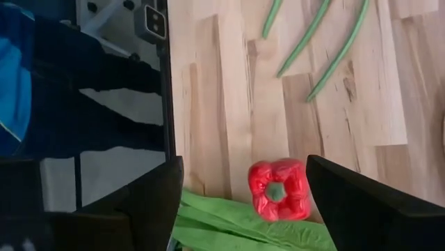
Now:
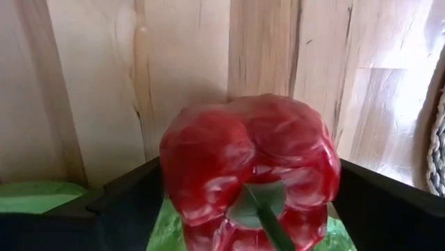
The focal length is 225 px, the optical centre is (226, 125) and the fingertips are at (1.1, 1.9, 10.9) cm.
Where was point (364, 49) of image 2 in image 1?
[364, 136]
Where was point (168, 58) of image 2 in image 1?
[264, 149]
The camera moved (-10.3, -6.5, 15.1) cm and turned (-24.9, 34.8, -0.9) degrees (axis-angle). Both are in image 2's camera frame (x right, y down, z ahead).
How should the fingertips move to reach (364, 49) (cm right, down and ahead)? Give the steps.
Match in image 1: (364, 136)
Lens distortion: small
With the camera's turn undone = (364, 136) rotated by (24.9, -34.8, 0.9) degrees = (216, 38)
Disparity in x = 216 - 364 = -148 px
Pixels from centre = 216 - 226 = -10 px
Depth = (focal length · move right - pixels from centre · move ahead) / disparity = (225 · (-10.3) - (-10) · 15.1) / (-148) = (-2317.5 - (-151)) / (-148) = -2166.5 / (-148) = 14.6 cm
Right of the camera = (x - centre x) · depth / focal length = (364 - 226) · 14.6 / 225 = 9.0 cm
Down from the camera = (y - centre y) · depth / focal length = (49 - 125) · 14.6 / 225 = -4.9 cm
From the fingertips = (right, down, depth) - fingertips = (9.0, -4.9, 14.6) - (1.1, 1.9, 10.9) = (7.9, -6.8, 3.7) cm
Would the fingertips close on that exact spot? no
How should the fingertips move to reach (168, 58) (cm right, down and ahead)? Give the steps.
Match in image 1: (264, 149)
Lens distortion: small
With the camera's turn undone = (264, 149) rotated by (24.9, -34.8, 0.9) degrees = (116, 42)
Disparity in x = 116 - 168 = -52 px
Pixels from centre = 116 - 226 = -110 px
Depth = (focal length · move right - pixels from centre · move ahead) / disparity = (225 · (-10.3) - (-110) · 15.1) / (-52) = (-2317.5 - (-1661)) / (-52) = -656.5 / (-52) = 12.6 cm
Right of the camera = (x - centre x) · depth / focal length = (168 - 226) · 12.6 / 225 = -3.2 cm
Down from the camera = (y - centre y) · depth / focal length = (58 - 125) · 12.6 / 225 = -3.8 cm
From the fingertips = (right, down, depth) - fingertips = (-3.2, -3.8, 12.6) - (1.1, 1.9, 10.9) = (-4.3, -5.7, 1.7) cm
Would the fingertips close on that exact spot? no
